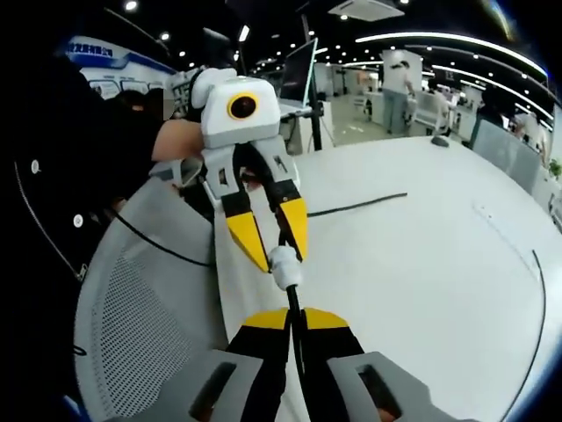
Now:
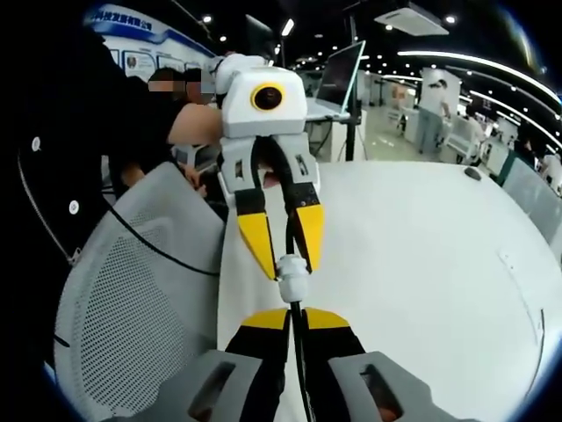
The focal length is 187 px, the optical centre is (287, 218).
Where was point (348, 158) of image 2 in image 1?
[317, 148]
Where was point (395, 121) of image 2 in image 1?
[361, 107]
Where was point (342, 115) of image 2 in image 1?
[304, 110]
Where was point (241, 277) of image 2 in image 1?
[237, 271]
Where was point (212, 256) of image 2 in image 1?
[206, 257]
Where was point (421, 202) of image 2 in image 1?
[393, 176]
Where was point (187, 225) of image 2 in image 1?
[179, 233]
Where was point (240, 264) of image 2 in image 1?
[234, 260]
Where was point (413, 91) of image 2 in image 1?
[375, 75]
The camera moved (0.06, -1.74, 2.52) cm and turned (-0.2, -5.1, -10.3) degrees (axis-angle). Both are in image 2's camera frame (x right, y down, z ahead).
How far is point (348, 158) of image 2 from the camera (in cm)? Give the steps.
Same point in image 1: (317, 148)
Lens distortion: small
With the camera's turn undone = (317, 148) rotated by (0.2, 5.1, 10.3) degrees = (347, 154)
Disparity in y = 154 - 158 = -4 px, too small to triangulate
Depth ≈ 70.6 cm
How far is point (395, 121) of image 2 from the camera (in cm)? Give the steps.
Same point in image 1: (361, 107)
Lens distortion: too large to triangulate
Depth ≈ 349.4 cm
